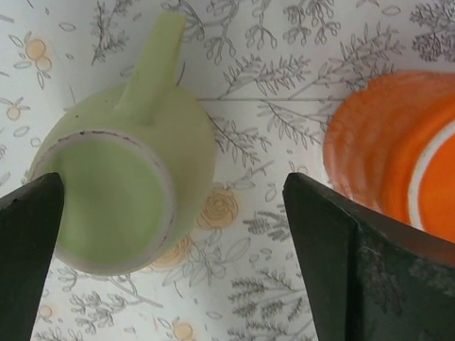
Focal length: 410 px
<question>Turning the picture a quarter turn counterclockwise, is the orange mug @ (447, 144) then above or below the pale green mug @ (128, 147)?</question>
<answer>above</answer>
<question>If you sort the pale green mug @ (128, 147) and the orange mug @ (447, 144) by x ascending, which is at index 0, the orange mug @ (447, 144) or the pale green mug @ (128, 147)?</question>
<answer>the pale green mug</answer>
